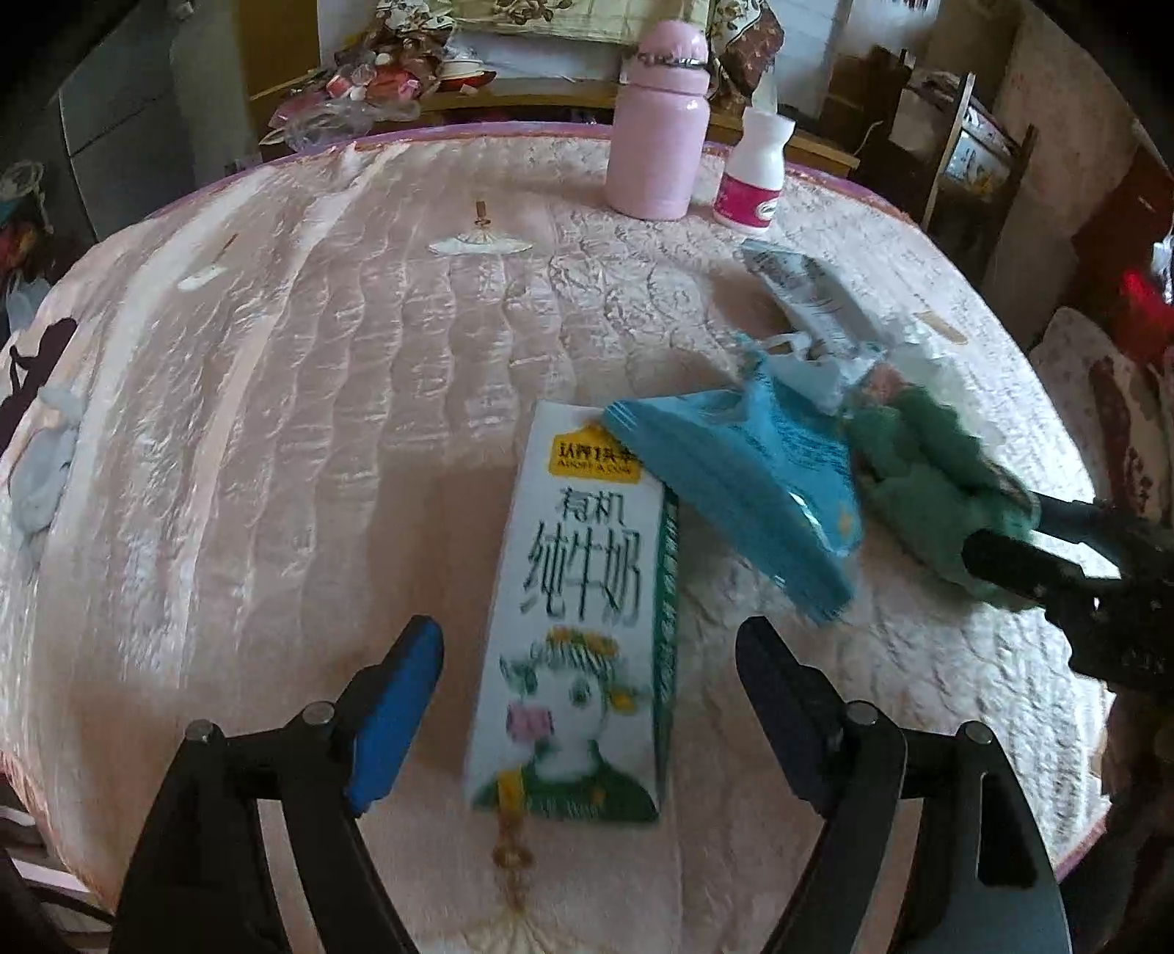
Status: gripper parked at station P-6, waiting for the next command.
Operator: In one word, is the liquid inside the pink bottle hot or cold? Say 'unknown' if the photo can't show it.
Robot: Unknown
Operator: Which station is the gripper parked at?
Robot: Station P-6
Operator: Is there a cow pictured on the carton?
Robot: Yes, there is.
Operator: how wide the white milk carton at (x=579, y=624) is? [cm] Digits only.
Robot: 4.6
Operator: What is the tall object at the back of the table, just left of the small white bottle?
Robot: It is a pink bottle with a rounded lid.
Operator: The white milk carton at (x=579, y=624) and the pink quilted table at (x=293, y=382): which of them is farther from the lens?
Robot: pink quilted table
